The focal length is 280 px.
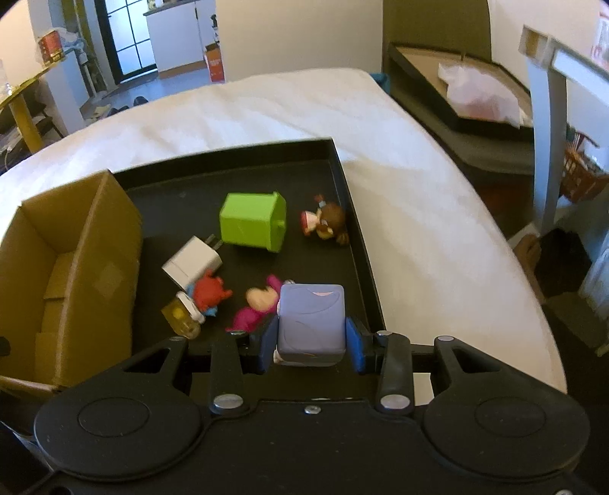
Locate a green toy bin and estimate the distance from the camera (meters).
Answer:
(252, 221), 0.232 meters

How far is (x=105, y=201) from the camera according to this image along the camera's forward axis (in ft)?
0.618

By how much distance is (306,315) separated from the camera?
0.426 feet

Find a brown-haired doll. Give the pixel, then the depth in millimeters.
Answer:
(327, 223), 256 millimeters

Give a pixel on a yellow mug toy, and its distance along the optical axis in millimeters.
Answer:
[180,316], 207 millimeters

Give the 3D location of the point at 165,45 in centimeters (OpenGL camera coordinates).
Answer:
(-135.4, 187.3, -181.2)

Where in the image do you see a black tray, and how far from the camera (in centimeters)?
(236, 160), 32.6 centimeters

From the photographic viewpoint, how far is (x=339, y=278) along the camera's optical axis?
250mm

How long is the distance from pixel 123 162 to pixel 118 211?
273mm

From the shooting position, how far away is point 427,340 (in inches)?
8.29

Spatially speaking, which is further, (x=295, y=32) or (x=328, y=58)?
(x=328, y=58)

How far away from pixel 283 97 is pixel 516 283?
0.497m

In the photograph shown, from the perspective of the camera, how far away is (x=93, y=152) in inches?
17.18

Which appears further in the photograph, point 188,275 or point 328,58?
point 328,58

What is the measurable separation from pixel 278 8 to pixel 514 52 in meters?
1.128

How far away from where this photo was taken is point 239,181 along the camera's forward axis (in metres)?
0.323

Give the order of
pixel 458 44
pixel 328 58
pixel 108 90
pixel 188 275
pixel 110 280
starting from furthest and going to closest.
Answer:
pixel 108 90 → pixel 328 58 → pixel 458 44 → pixel 188 275 → pixel 110 280

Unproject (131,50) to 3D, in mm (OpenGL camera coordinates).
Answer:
(-1951, 2150, -1995)

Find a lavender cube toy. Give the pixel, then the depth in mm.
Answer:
(311, 320), 129 mm

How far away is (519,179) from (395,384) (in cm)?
53.5

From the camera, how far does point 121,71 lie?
2147 mm

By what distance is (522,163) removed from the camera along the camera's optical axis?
0.407m

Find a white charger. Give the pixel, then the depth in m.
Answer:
(192,262), 0.239 m
